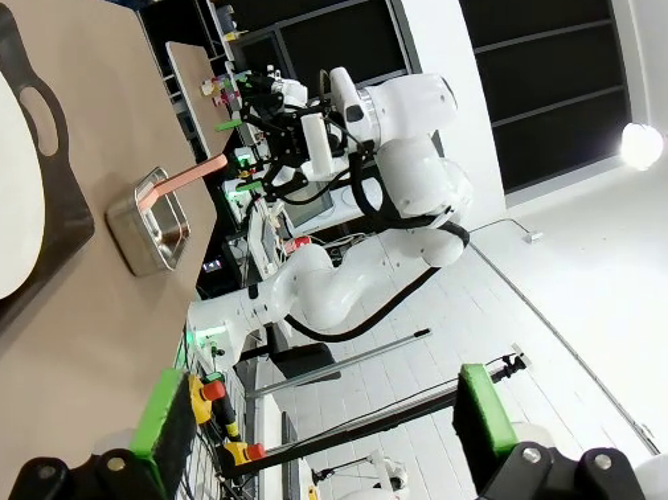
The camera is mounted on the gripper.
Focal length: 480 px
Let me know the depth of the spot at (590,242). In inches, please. Somewhere near 166.3 in.
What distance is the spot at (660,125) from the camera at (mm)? It's 4760 mm away.
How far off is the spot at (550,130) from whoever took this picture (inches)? Roughly 208.6 in from the viewpoint.
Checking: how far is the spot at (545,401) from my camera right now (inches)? I'd say 111.7 in.
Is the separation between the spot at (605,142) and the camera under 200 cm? No.
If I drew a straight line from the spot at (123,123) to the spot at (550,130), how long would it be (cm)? Roughly 557.5 cm in a straight line.
